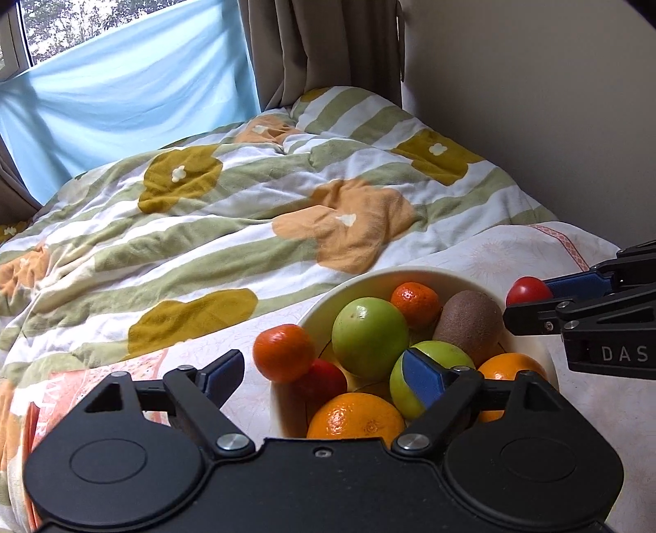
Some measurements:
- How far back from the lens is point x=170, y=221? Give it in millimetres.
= 625
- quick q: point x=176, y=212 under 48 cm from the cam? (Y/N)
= N
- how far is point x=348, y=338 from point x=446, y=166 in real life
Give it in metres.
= 0.668
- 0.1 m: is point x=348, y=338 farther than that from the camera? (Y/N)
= Y
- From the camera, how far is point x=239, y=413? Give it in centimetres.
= 20.6
